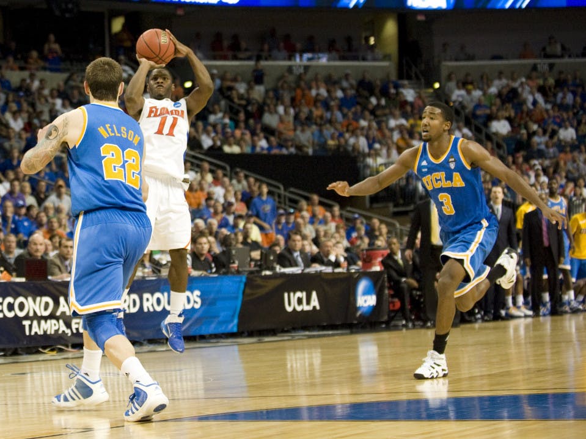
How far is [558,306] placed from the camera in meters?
15.8

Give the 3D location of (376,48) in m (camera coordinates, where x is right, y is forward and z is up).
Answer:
(2.66, 29.71, 5.44)

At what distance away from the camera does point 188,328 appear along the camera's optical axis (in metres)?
11.7

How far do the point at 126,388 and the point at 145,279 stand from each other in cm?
450

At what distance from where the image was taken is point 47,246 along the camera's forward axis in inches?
471

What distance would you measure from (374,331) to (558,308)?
409 centimetres

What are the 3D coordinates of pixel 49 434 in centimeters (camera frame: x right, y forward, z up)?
(-121, 464, -107)

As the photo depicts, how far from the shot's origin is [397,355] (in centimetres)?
885

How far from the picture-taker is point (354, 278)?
13486 millimetres

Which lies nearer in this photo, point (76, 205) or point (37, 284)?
point (76, 205)

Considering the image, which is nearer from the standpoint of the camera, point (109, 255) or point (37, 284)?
point (109, 255)

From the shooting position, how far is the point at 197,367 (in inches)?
323

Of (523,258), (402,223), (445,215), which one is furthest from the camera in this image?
(402,223)

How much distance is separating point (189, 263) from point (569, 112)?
17628 millimetres

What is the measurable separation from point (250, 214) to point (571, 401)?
1186cm

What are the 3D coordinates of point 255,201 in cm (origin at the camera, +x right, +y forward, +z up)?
(-71, 1751, 34)

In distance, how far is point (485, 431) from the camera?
420 cm

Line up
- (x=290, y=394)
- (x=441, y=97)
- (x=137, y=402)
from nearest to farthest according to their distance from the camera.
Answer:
(x=137, y=402), (x=290, y=394), (x=441, y=97)

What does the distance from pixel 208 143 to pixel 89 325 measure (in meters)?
15.4

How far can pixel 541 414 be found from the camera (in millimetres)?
4640

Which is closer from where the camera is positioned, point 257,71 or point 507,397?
point 507,397

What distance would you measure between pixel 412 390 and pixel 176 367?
292cm

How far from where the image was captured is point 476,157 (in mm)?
7414
